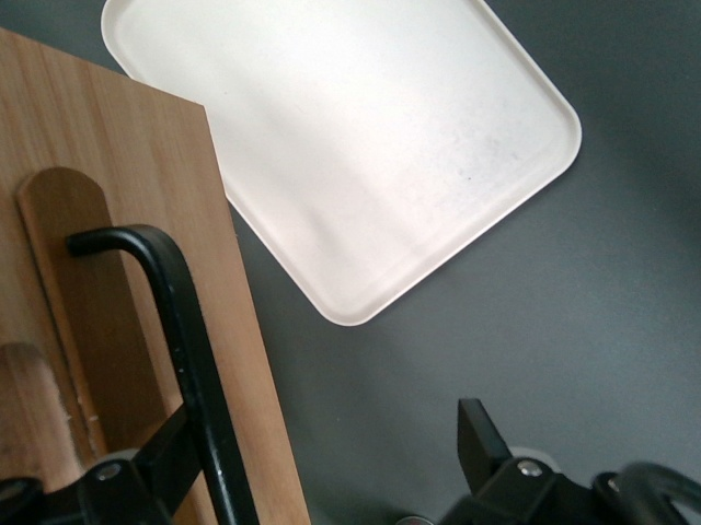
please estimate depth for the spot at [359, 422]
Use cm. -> 41.9 cm
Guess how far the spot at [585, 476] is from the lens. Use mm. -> 376 mm
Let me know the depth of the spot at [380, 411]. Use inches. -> 16.2 in
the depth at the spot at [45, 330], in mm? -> 124 mm
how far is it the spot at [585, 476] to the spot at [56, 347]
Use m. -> 0.423 m
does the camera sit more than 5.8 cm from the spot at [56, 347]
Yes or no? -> Yes
